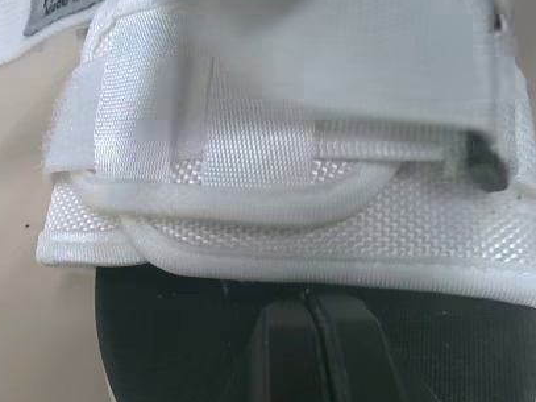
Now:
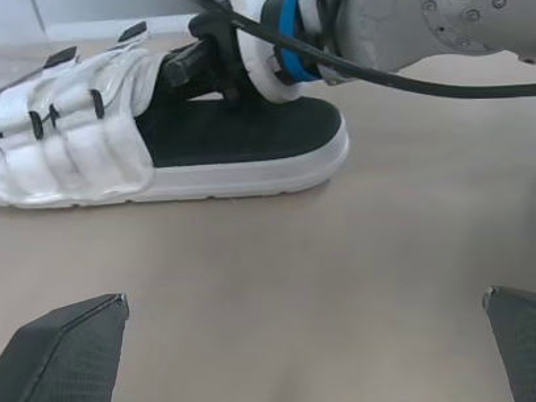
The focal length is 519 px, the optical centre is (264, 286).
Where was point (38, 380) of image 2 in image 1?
on the gripper
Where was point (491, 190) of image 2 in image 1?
out of view
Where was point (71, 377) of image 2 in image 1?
on the gripper
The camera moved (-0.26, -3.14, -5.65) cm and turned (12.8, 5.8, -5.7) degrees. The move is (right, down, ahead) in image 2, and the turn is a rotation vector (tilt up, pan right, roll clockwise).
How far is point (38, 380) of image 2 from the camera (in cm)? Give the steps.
Match in image 1: it moves with the camera, so can't triangulate
Depth by eye ≈ 6.5 cm
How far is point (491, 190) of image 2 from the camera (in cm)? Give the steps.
Match in image 1: out of view, so can't triangulate
Depth by eye ≈ 27.8 cm
